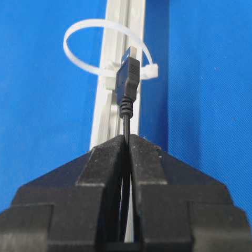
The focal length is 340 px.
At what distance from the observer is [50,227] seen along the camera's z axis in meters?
0.066

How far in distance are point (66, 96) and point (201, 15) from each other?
142 millimetres

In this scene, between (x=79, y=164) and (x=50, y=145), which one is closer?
(x=79, y=164)

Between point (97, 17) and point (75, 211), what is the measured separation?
25.3 cm

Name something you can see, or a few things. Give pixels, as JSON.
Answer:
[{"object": "wire", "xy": [128, 79]}]

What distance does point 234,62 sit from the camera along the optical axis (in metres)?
0.279

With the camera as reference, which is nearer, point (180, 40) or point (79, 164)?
point (79, 164)

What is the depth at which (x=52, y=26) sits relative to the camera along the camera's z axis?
291 millimetres

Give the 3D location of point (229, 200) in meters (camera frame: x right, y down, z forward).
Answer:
(0.023, 0.017, 0.077)

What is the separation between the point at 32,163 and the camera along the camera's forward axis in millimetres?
232

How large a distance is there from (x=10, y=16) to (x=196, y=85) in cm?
16.9

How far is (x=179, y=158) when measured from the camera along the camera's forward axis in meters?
0.237

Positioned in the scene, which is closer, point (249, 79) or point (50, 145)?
point (50, 145)

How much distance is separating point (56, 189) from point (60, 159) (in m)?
0.159

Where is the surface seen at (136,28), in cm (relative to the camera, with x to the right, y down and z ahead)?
(0.8, -7.5, 26.5)

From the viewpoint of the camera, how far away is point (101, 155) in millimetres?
115

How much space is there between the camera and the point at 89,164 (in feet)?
0.339

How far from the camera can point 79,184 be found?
0.083 metres
